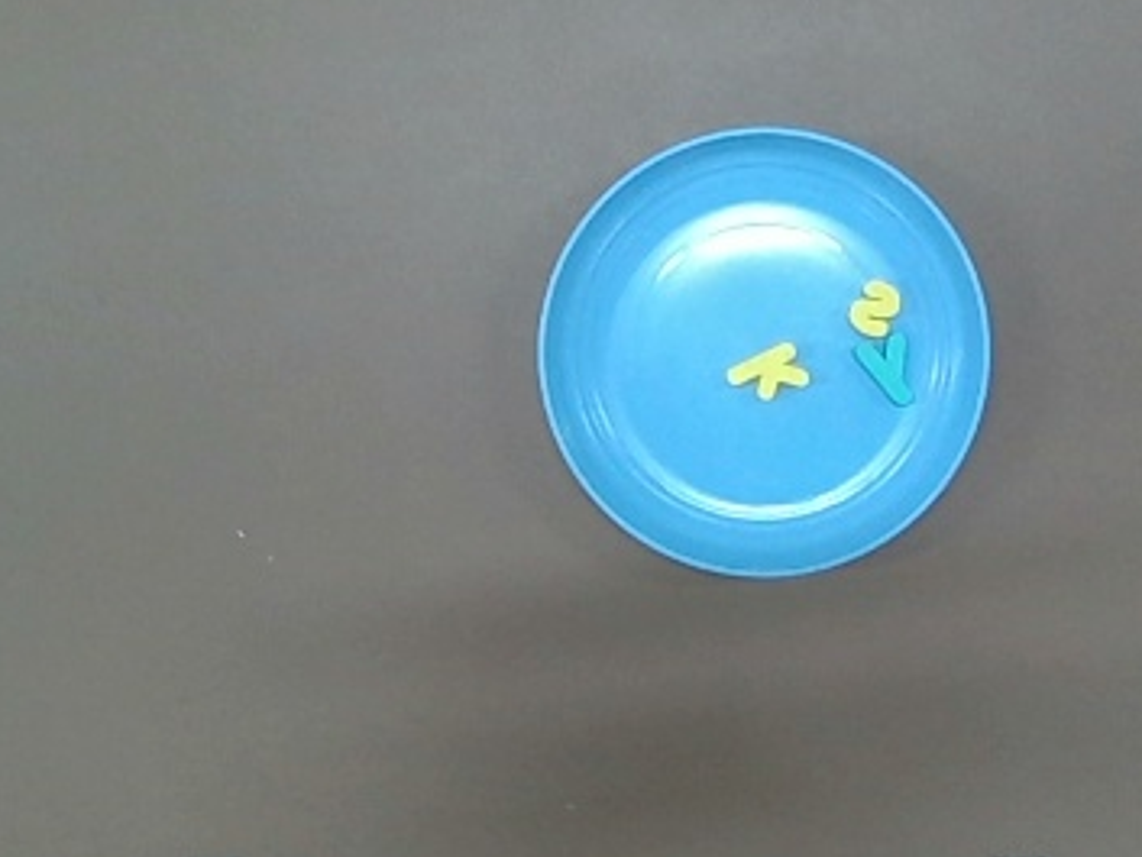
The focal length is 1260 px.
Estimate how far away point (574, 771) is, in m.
0.593
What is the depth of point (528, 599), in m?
0.586
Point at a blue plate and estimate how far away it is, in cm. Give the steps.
Pixel: (768, 305)
Opposite edges: (541, 354), (988, 354)
Span in pixels = 988 − 541 = 447 px
Real span ≈ 19.6 cm
Distance from the camera = focal length × real span ÷ span in pixels = 1260 × 19.6 ÷ 447 = 55.2 cm
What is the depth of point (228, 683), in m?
0.591
